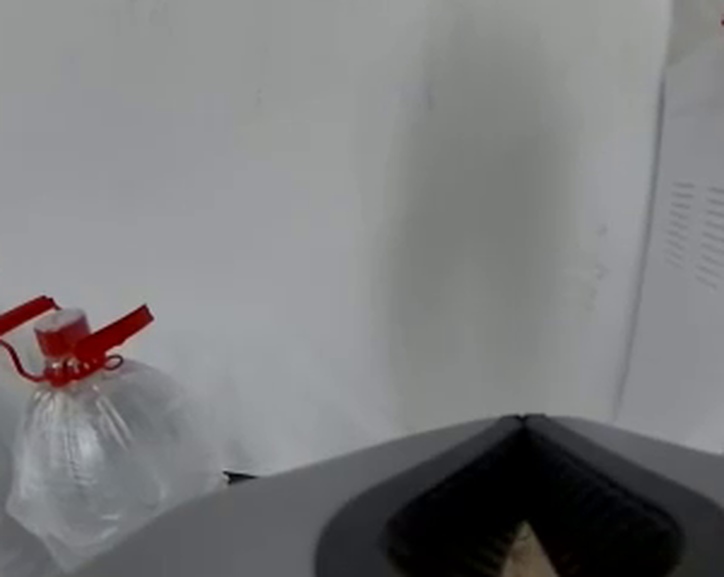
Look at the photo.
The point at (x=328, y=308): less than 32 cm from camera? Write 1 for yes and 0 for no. 0
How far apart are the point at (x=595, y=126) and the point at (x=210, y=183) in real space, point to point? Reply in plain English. The actual distance between the point at (x=595, y=126) and the point at (x=210, y=183) is close to 55.5 cm.
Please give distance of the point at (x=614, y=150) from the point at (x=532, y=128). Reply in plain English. The distance from the point at (x=614, y=150) to the point at (x=532, y=128) is 12.6 cm.
